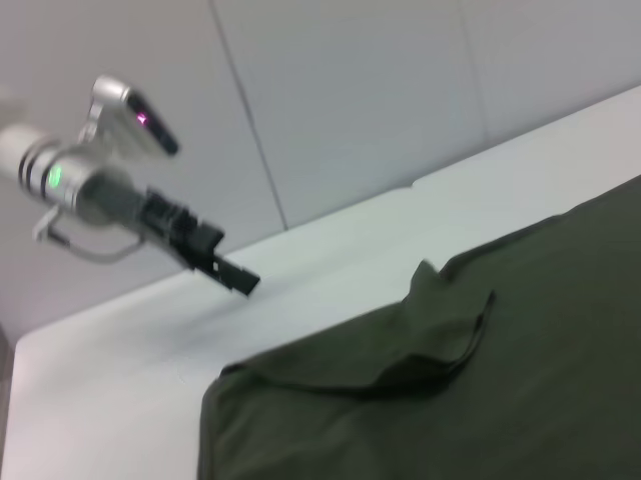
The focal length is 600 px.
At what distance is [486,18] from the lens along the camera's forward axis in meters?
0.972

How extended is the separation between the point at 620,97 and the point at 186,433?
0.968 metres

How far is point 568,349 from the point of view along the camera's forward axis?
424 millimetres

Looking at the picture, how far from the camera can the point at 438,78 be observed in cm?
95.9

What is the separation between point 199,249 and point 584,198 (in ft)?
1.407

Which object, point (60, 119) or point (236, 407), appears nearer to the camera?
point (236, 407)

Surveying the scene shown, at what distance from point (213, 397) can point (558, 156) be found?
2.024 feet

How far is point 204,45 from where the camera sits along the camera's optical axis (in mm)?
802

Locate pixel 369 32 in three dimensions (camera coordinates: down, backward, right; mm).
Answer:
(-308, -894, 63)

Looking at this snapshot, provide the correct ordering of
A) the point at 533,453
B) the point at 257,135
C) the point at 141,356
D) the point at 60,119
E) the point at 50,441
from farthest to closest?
the point at 257,135, the point at 60,119, the point at 141,356, the point at 50,441, the point at 533,453

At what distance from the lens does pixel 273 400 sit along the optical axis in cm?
46.6

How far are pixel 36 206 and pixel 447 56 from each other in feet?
2.079

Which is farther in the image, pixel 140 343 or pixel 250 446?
pixel 140 343

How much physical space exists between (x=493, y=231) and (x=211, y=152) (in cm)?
39.5

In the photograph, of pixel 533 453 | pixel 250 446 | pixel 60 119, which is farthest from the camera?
pixel 60 119

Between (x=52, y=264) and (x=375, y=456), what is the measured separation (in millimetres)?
571

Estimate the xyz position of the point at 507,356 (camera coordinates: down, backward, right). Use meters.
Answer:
(0.082, -0.436, 0.129)

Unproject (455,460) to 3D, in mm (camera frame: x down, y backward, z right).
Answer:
(127, -354, 75)

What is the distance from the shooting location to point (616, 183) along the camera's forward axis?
704 mm

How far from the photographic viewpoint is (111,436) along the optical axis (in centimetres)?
50.0

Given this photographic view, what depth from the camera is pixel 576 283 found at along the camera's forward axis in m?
0.508

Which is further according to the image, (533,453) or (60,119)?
(60,119)

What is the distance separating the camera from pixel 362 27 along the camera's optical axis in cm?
88.8
